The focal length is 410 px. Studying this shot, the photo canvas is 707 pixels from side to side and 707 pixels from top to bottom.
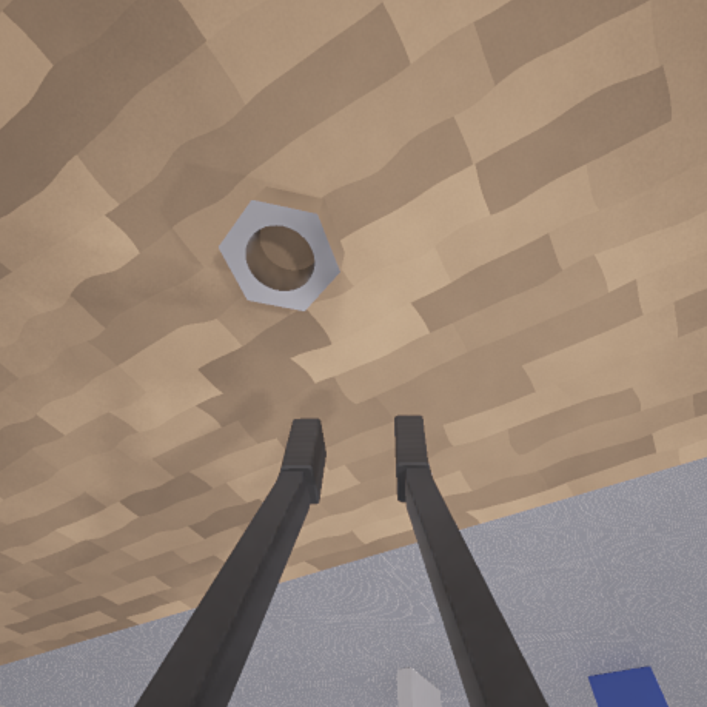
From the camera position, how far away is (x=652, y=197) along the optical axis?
0.403 ft

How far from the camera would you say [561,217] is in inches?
5.05

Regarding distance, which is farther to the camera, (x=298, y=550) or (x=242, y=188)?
(x=298, y=550)

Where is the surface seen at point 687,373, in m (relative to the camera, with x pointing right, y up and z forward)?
(0.135, -0.008, 0.158)

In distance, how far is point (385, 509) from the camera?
21.9 centimetres

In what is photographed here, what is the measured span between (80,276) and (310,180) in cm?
9.2

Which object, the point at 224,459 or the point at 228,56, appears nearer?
the point at 228,56

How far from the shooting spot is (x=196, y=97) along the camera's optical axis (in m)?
0.12

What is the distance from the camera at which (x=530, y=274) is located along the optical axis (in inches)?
5.51

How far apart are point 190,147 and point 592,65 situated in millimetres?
116

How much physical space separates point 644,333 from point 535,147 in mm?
84

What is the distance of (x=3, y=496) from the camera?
0.23m

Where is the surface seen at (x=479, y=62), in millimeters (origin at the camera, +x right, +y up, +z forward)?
(34, 78, 107)

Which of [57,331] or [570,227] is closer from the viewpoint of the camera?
[570,227]

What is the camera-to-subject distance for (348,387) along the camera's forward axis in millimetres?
173

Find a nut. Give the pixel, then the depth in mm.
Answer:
[267,273], 137 mm

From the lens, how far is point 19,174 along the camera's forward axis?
134 millimetres

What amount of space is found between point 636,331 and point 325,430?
0.13m
